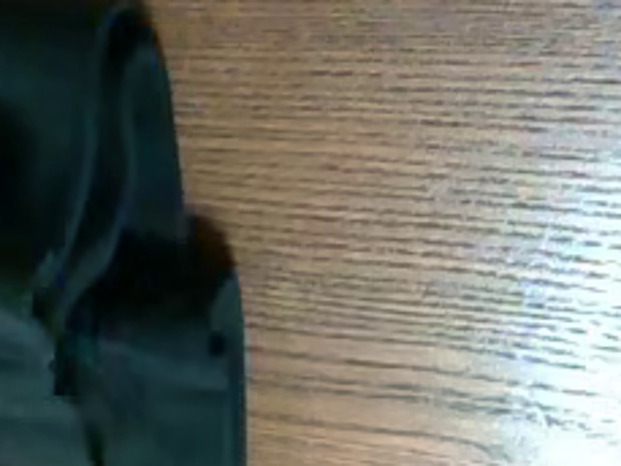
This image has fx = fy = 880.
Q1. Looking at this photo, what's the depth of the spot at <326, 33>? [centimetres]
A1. It's roughly 14.5 cm from the lens.

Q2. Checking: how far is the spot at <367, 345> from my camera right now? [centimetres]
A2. The depth is 17.9 cm.

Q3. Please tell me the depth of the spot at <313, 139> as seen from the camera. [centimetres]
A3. Its depth is about 15.5 cm.

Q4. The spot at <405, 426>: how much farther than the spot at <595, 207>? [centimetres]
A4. It's 3.3 cm farther away.

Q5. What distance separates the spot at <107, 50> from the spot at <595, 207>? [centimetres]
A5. roughly 8.5 cm

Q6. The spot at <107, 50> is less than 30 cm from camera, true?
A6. yes

